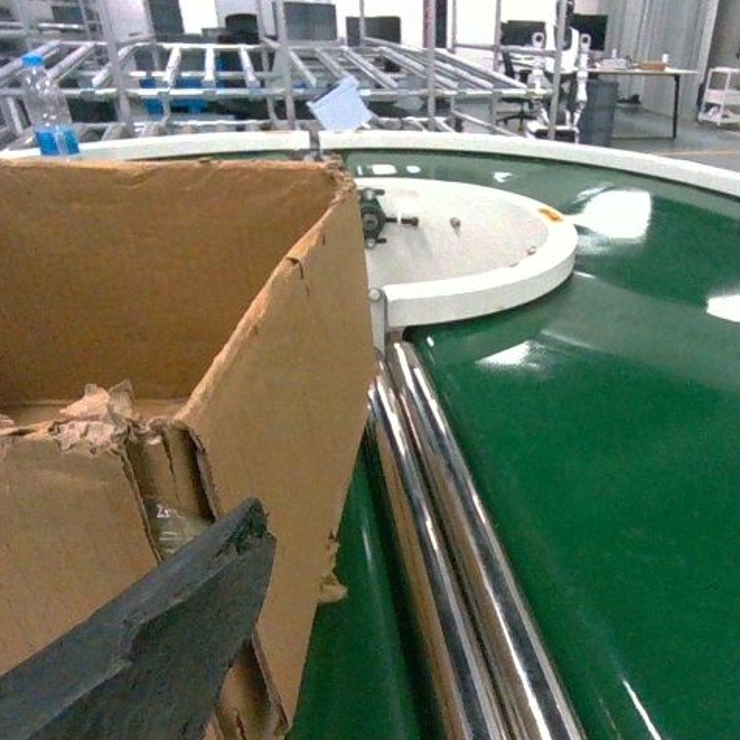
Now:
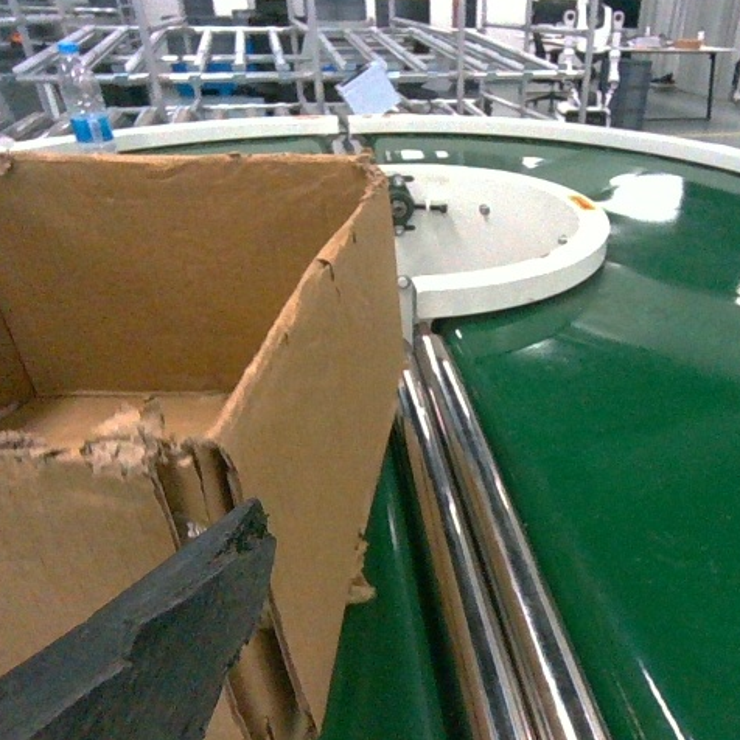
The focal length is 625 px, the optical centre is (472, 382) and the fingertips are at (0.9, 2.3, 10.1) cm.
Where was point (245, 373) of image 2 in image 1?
[214, 361]
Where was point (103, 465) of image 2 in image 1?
[72, 443]
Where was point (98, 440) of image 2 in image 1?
[67, 420]
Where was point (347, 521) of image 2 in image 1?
[318, 520]
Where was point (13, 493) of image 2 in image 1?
out of view
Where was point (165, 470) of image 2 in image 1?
[134, 449]
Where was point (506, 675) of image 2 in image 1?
[478, 670]
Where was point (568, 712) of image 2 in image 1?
[539, 704]
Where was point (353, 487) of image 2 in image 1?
[325, 485]
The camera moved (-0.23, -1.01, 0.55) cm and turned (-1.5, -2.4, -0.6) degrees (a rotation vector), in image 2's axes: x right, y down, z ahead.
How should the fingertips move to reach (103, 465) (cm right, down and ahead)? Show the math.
In image 1: (72, 443)
Lens distortion: small
With the camera's turn undone = (72, 443) rotated by (1.5, 2.4, 0.6) degrees = (108, 421)
Parallax in y = 421 - 465 = -44 px
Pixels from centre = 421 - 382 = 39 px
Depth = (focal length * move down - pixels from centre * move ahead) / parallax = (625 * (-1.01) - 39 * 0.55) / (-44) = (-631.25 - 21.45) / (-44) = -652.7 / (-44) = 14.8 cm
Right of the camera = (x - centre x) * depth / focal length = (103 - 472) * 14.8 / 625 = -8.7 cm
Down from the camera = (y - centre y) * depth / focal length = (465 - 382) * 14.8 / 625 = 2.0 cm
Offset = (right, down, depth) - fingertips = (-8.7, 2.0, 14.8) - (0.9, 2.3, 10.1) = (-9.6, -0.3, 4.7) cm
Between the fingers? no
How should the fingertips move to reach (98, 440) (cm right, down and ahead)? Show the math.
In image 1: (67, 420)
Lens distortion: small
With the camera's turn undone = (67, 420) rotated by (1.5, 2.4, 0.6) degrees = (103, 399)
Parallax in y = 399 - 440 = -41 px
Pixels from centre = 399 - 382 = 17 px
Depth = (focal length * move down - pixels from centre * move ahead) / parallax = (625 * (-1.01) - 17 * 0.55) / (-41) = (-631.25 - 9.35) / (-41) = -640.6 / (-41) = 15.6 cm
Right of the camera = (x - centre x) * depth / focal length = (98 - 472) * 15.6 / 625 = -9.3 cm
Down from the camera = (y - centre y) * depth / focal length = (440 - 382) * 15.6 / 625 = 1.4 cm
Offset = (right, down, depth) - fingertips = (-9.3, 1.4, 15.6) - (0.9, 2.3, 10.1) = (-10.2, -0.9, 5.5) cm
Between the fingers? no
